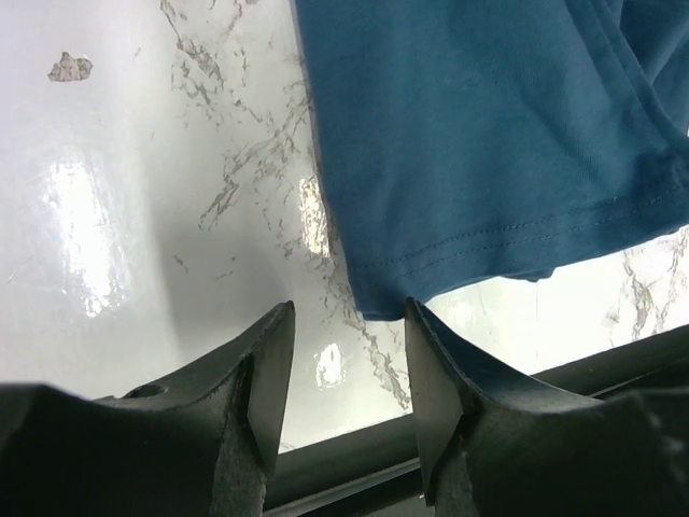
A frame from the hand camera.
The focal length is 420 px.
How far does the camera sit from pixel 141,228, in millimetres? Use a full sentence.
The z-distance from the camera to pixel 141,228 is 131 mm.
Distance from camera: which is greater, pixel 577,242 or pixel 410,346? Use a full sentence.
Of the pair pixel 577,242 and pixel 410,346, the one farther out is pixel 577,242.
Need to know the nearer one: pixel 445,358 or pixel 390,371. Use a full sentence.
Of pixel 445,358 and pixel 390,371, the one in front from the camera's view is pixel 445,358.
